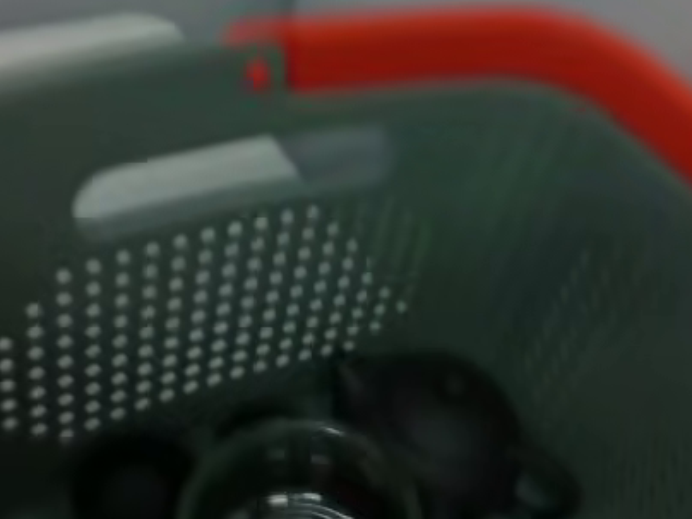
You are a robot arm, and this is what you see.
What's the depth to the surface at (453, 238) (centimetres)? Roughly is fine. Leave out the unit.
41
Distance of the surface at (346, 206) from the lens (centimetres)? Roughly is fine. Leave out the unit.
38
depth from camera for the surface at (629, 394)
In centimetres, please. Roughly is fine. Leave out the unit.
39
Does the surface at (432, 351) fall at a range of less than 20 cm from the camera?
no
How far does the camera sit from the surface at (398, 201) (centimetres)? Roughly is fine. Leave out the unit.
39
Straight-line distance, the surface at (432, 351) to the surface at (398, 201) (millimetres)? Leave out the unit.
88
